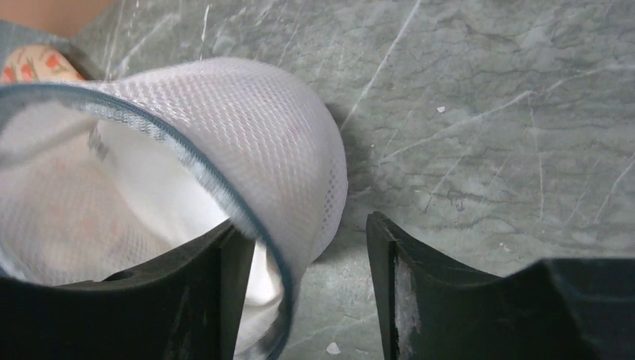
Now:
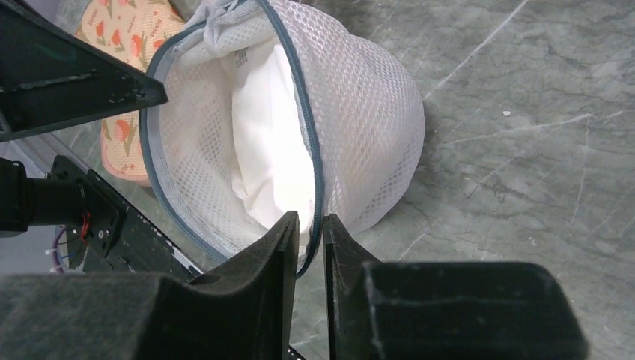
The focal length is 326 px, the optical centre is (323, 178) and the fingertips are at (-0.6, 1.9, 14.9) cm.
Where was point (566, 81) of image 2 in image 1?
[494, 60]
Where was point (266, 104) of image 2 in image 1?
[163, 188]
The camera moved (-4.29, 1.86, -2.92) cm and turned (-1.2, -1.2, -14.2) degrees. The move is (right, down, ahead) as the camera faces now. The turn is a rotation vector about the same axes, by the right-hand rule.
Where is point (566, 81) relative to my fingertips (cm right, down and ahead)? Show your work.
Same point in image 1: (494, 60)
Lens distortion: small
Without the rotation = (494, 60) rotated by (1.2, 1.2, 14.2) degrees = (529, 98)
Shift in x = 529 − 566 = -37 px
Pixels from centre = 529 − 323 = 206 px
Depth = (focal length × move right − pixels from centre × move ahead) ÷ shift = (326 × (-4.29) − 206 × (-2.92)) ÷ (-37) = (-1398.54 − (-601.52)) ÷ (-37) = -797.02 ÷ (-37) = 21.5 cm
Right of the camera ≈ 16.2 cm
Down from the camera ≈ -6.5 cm
Offset = (right, down, depth) − fingertips = (16.2, -6.5, 21.5) − (-0.6, 1.9, 14.9) = (16.8, -8.4, 6.6) cm
Between the fingers? no
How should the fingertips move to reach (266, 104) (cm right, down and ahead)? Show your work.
Same point in image 1: (163, 188)
Lens distortion: small
Without the rotation = (163, 188) rotated by (1.2, 1.2, 14.2) degrees = (174, 143)
Shift in x = 174 − 266 = -92 px
Pixels from centre = 174 − 323 = -149 px
Depth = (focal length × move right − pixels from centre × move ahead) ÷ shift = (326 × (-4.29) − (-149) × (-2.92)) ÷ (-92) = (-1398.54 − 435.08) ÷ (-92) = -1833.62 ÷ (-92) = 19.9 cm
Right of the camera = (x − centre x) × depth ÷ focal length = (266 − 323) × 19.9 ÷ 326 = -3.5 cm
Down from the camera = (y − centre y) × depth ÷ focal length = (104 − 178) × 19.9 ÷ 326 = -4.5 cm
Offset = (right, down, depth) − fingertips = (-3.5, -4.5, 19.9) − (-0.6, 1.9, 14.9) = (-2.9, -6.4, 5.0) cm
Between the fingers? no
